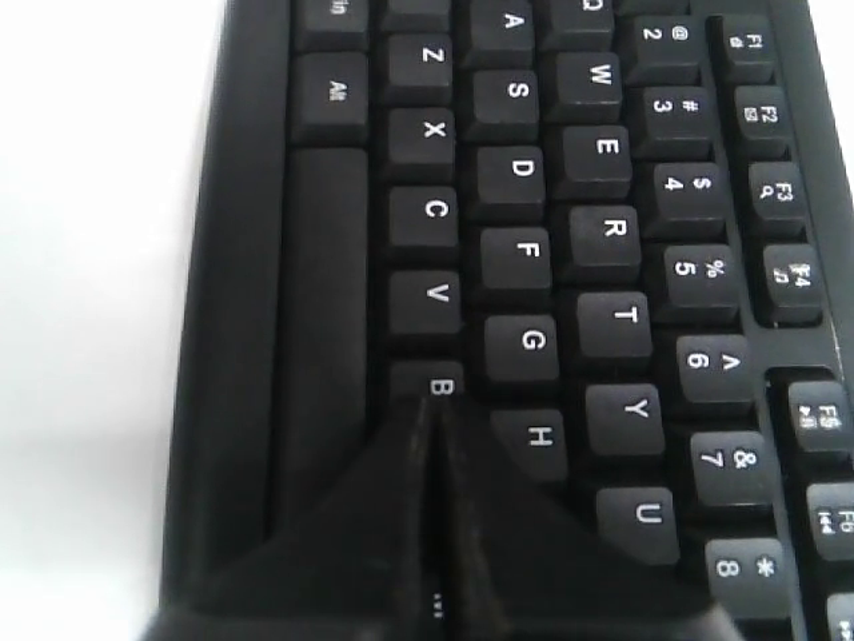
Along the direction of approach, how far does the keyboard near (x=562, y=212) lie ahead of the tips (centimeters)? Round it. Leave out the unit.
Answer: 4
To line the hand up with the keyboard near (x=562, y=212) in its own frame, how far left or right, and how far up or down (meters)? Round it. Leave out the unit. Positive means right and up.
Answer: +0.03, +0.04
